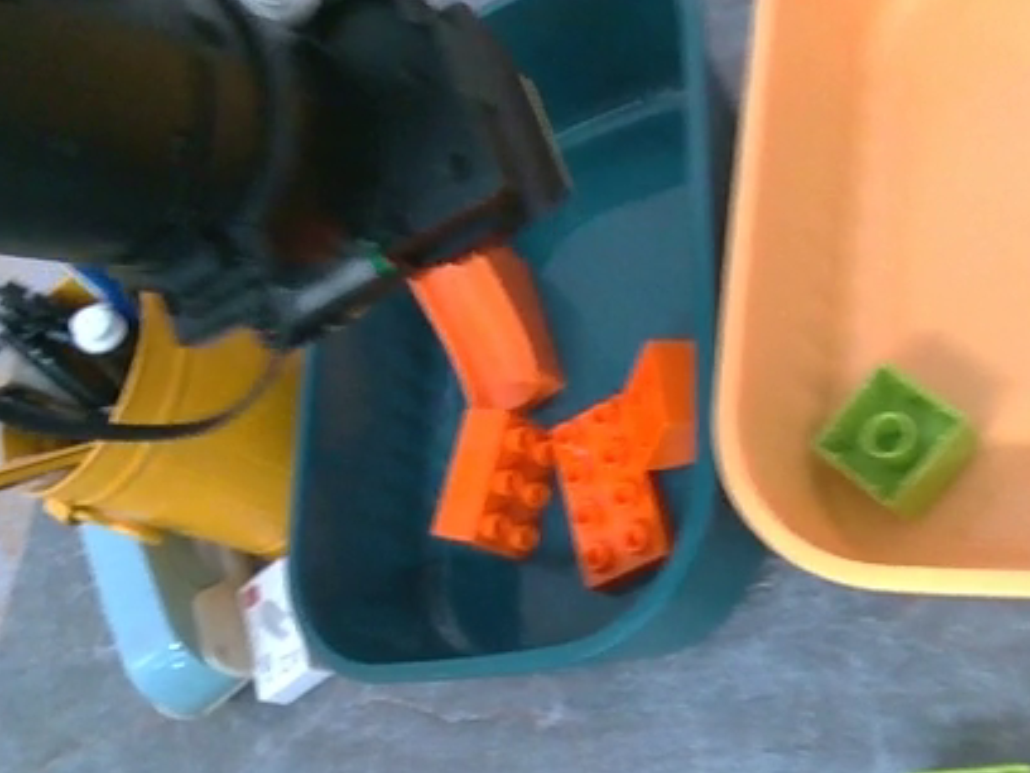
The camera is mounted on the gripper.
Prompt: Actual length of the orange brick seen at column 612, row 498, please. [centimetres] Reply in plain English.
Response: 6.1cm.

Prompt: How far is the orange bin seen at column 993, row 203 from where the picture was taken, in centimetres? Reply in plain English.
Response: Roughly 29.9cm.

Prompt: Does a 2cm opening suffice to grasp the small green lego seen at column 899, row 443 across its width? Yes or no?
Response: no

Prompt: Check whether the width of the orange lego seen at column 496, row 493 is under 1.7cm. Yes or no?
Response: no

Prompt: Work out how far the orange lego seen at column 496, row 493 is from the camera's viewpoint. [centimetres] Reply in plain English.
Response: Close to 34.5cm.

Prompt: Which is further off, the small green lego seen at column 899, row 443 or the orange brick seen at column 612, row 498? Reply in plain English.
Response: The orange brick lies farther out.

